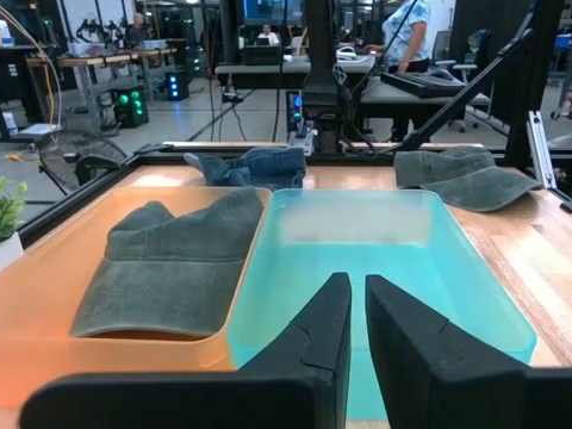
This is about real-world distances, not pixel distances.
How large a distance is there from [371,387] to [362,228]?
0.717 ft

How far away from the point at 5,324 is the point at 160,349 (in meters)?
0.144

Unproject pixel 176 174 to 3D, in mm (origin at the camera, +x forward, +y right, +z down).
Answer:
(748, -204, -75)

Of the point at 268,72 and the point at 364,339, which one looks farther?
the point at 268,72

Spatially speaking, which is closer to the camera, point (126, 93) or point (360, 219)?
point (360, 219)

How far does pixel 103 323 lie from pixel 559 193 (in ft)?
2.162

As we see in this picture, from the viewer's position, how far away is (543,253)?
43.2cm

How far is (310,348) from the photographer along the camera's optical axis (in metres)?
0.064

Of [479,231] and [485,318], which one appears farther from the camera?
[479,231]

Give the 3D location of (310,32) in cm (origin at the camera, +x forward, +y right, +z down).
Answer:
(63.6, 4.1, -29.9)

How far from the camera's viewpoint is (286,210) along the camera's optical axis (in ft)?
1.478

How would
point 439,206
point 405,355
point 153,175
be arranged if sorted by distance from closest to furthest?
point 405,355 → point 439,206 → point 153,175

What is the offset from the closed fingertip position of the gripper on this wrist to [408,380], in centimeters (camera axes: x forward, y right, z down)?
(-4.0, 0.3, 1.0)

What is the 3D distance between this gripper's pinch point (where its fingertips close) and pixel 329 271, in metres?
0.313

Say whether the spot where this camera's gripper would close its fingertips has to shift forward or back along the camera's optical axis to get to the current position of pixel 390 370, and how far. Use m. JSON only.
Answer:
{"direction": "back", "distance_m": 0.029}

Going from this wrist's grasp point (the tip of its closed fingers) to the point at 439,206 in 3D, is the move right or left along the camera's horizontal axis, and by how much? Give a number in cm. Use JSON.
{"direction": "right", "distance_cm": 14.9}

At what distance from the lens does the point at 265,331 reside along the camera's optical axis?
0.330 m

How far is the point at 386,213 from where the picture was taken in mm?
448

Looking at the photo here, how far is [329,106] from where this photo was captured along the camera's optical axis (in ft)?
2.291

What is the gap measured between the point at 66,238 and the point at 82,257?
30 millimetres

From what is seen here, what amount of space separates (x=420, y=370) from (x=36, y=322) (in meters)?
0.359

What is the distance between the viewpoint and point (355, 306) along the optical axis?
35.8 cm

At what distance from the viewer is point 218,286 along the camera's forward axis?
326mm

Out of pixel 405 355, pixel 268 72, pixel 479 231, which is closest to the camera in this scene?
pixel 405 355

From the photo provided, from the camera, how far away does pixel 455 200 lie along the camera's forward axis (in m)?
0.565

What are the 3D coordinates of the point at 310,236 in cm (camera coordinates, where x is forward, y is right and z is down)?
(47.0, 3.1, 2.7)

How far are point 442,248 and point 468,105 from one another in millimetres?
526
